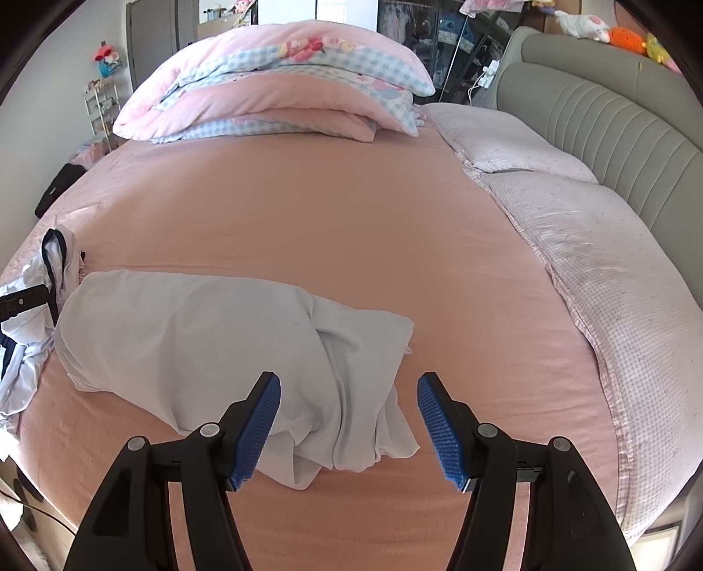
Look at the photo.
- Work out whether the surface at x=223, y=438 or the smooth pink bedsheet at pixel x=308, y=210 is the more distant one.
(a) the smooth pink bedsheet at pixel x=308, y=210
(b) the surface at x=223, y=438
- a
- Work out whether the surface at x=216, y=113 or the surface at x=240, y=442 is the more distant one.
(a) the surface at x=240, y=442
(b) the surface at x=216, y=113
- b
- Work out whether the surface at x=405, y=126 or the surface at x=276, y=343 is the more distant one.
(a) the surface at x=405, y=126
(b) the surface at x=276, y=343
- a
- Work out whether the surface at x=237, y=297 or the surface at x=344, y=269 is the more distant one.
(a) the surface at x=344, y=269
(b) the surface at x=237, y=297
- a
- What's the length of the vector from the smooth pink bedsheet at pixel x=308, y=210 to the surface at x=237, y=297?
(a) 227 millimeters
(b) 158 millimeters
- a
